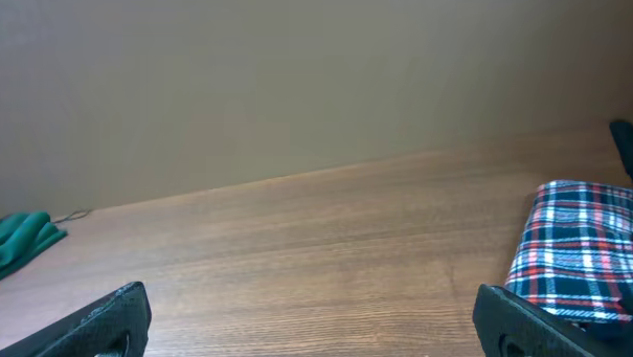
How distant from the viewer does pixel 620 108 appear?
1.742ft

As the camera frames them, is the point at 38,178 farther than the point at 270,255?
Yes

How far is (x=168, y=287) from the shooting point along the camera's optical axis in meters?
0.426

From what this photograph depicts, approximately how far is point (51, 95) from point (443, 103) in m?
0.693

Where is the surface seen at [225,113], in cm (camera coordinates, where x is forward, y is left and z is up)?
(60.0, 16.0, 11.5)

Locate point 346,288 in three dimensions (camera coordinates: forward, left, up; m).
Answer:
(0.354, -0.032, -0.114)

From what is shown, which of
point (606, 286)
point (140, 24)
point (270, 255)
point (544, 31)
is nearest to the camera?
point (606, 286)

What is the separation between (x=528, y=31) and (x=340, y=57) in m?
0.281

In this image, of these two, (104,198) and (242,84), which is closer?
(242,84)

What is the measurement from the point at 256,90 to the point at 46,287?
43.3cm

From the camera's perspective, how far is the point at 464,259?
1.152 ft

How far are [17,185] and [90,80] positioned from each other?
0.330 m

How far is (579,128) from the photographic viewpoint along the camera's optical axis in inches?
21.25

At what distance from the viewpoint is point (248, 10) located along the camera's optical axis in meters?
0.517

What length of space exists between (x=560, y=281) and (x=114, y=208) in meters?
0.757

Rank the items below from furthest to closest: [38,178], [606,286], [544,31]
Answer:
[38,178] → [544,31] → [606,286]

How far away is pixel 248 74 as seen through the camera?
22.19 inches

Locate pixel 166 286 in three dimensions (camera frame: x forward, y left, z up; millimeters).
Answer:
(429, 189, -136)

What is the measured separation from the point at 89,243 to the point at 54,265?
57 mm

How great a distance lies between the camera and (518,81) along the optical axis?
528mm

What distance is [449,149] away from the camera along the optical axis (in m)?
0.586

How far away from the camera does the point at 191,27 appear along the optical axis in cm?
53.7
